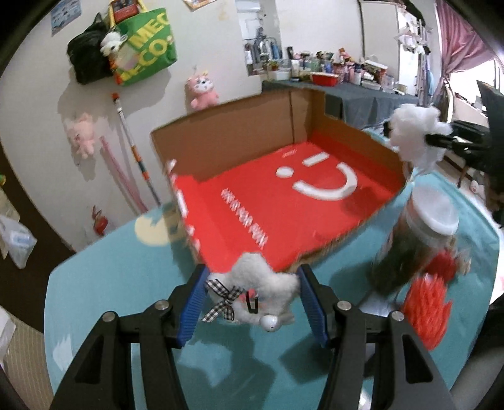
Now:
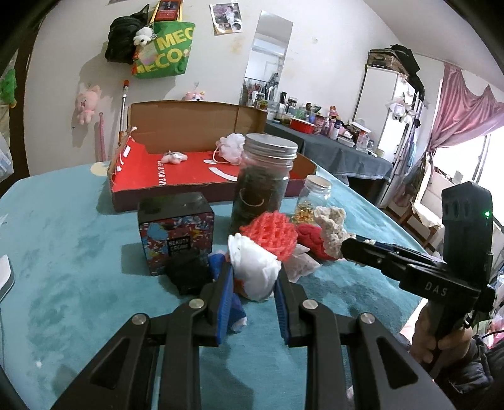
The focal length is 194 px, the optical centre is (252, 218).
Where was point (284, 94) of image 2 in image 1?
[290, 48]
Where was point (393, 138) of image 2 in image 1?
[410, 70]
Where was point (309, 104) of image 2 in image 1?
[319, 53]
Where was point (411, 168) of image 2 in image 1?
[433, 97]
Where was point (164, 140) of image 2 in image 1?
[214, 159]
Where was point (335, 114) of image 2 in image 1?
[346, 56]
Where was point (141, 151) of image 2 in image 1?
[195, 187]
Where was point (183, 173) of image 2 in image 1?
[270, 207]
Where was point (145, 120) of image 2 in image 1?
[179, 144]
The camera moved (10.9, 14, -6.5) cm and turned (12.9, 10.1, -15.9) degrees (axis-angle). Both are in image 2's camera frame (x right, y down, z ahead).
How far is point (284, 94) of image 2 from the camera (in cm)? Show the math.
Same point in image 1: (290, 48)
Lens distortion: too large to triangulate
Estimated depth ~ 130.6 cm
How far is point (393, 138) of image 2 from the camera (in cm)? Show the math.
Same point in image 1: (410, 70)
Lens distortion: too large to triangulate
Estimated depth ~ 149.0 cm
